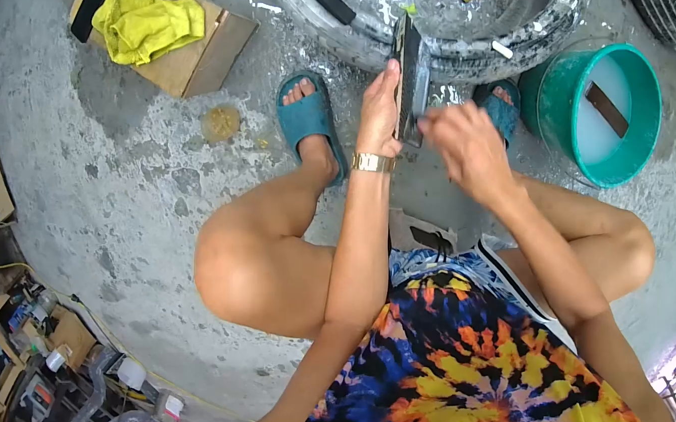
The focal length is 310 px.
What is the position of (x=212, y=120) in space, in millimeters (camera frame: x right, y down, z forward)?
(-297, -201, 654)

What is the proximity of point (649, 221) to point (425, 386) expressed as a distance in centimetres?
113.5

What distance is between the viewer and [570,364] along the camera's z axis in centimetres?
21.4

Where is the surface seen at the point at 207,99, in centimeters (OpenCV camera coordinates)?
(-31.4, -25.1, 64.6)

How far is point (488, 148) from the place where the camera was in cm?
31.5

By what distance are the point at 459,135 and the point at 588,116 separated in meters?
0.390

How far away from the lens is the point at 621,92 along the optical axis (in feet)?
1.342

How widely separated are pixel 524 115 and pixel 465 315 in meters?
0.491

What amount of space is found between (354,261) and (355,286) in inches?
1.18

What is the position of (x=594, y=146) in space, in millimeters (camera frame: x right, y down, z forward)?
(509, -121, 451)

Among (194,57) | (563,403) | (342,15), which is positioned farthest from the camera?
(194,57)

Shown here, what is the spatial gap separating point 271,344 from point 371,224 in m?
0.825

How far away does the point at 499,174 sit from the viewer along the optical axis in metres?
0.320

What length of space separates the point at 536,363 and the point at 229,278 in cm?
31.0

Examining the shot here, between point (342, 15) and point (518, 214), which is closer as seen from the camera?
point (518, 214)

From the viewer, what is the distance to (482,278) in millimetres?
461

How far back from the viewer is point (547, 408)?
17.5cm

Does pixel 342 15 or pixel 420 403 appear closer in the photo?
pixel 420 403

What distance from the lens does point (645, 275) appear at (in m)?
0.268

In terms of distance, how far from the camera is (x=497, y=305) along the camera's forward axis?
36.9 cm

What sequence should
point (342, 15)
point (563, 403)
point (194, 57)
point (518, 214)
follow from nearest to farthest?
point (563, 403), point (518, 214), point (342, 15), point (194, 57)

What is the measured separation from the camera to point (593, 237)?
1.152ft
